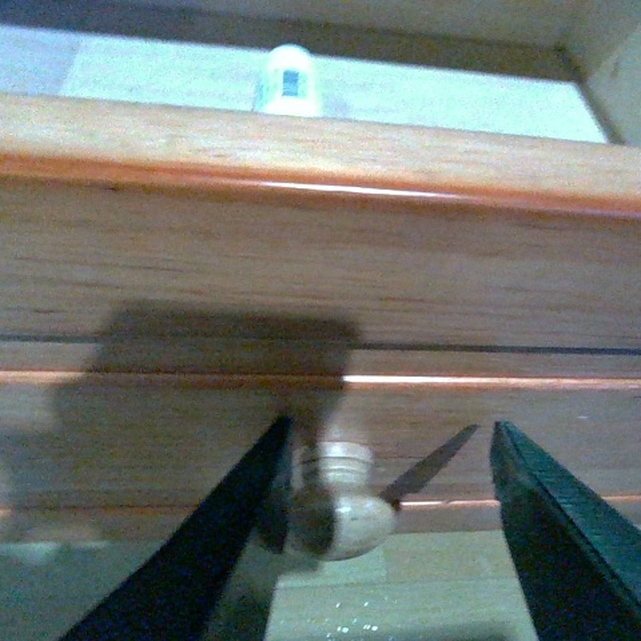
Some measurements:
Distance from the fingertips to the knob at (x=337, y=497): 0.6 inches.
